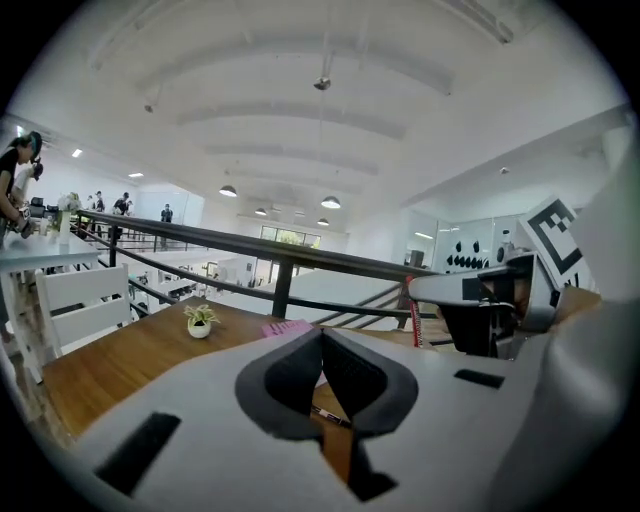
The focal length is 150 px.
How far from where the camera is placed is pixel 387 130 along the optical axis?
95.04 inches

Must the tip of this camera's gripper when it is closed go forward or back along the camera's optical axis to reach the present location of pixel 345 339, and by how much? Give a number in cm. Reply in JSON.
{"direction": "back", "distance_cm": 1.9}

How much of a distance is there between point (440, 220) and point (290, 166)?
4428 millimetres

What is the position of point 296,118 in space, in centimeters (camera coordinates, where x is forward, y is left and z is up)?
(247.5, 47.0, 282.5)

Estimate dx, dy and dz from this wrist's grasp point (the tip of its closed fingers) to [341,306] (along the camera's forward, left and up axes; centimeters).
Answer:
(54.2, -9.2, -18.2)

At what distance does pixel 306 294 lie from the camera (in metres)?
1.91

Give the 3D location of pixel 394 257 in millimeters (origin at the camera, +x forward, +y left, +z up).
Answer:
(3055, -1629, -68)

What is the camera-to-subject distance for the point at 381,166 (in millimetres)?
3489

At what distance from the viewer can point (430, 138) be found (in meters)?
1.72

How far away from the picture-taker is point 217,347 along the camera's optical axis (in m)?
0.30

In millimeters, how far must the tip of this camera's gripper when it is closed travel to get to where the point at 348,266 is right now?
511

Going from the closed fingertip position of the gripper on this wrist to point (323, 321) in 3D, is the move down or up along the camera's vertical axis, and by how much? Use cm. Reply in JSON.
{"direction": "down", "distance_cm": 87.1}

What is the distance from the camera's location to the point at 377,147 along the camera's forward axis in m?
2.92

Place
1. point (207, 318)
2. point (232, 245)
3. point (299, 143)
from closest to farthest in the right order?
1. point (207, 318)
2. point (232, 245)
3. point (299, 143)

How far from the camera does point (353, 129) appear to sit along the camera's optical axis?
259.6cm

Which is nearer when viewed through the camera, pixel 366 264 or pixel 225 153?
pixel 366 264

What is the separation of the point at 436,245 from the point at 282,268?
4.01 metres

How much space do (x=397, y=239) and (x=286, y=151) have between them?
3554 millimetres

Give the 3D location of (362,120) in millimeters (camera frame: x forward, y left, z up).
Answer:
(2328, -855, 2649)

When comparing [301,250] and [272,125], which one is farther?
[272,125]

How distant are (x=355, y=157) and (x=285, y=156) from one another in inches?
74.03

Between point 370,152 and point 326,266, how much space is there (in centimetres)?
375.1

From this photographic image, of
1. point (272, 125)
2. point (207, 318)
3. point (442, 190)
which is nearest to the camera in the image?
point (207, 318)

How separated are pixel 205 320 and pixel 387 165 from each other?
14.563 ft

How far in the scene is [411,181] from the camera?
234.1cm

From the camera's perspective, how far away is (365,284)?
205.8 centimetres

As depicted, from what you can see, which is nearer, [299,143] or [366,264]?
[366,264]
